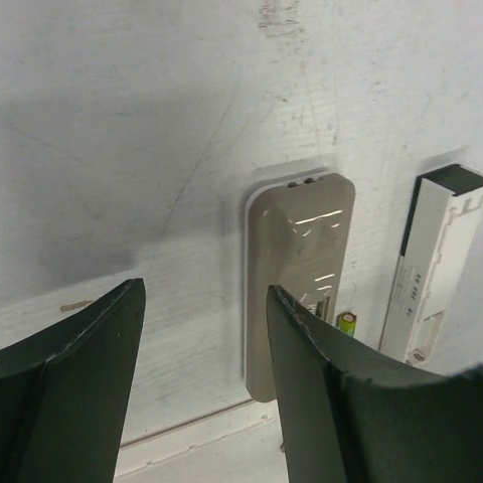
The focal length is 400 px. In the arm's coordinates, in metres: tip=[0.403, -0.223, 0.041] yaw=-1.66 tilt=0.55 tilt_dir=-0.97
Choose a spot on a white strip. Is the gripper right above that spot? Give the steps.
White strip: at (175, 442)
Where the gripper would land: (182, 259)
Gap right in the image ≈ -0.009 m
Gap up in the image ≈ -0.131 m
Image right, in the arm's axes = (cos(yaw), sin(yaw)) = (cos(-1.66), sin(-1.66)) = (-0.089, -0.996)
Image up, in the arm's axes = (-sin(yaw), cos(yaw)) = (0.996, -0.089)
Move = gap right × image right + gap up × image up = -0.009 × (-0.089, -0.996) + (-0.131) × (0.996, -0.089) = (-0.130, 0.021) m
Goal = tip + move = (0.403, -0.223) + (-0.130, 0.021) = (0.273, -0.202) m
Distance to move = √((-0.130)² + 0.021²) = 0.132 m
Lined up (within 0.02 m)? 0.132 ≥ 0.02, so no
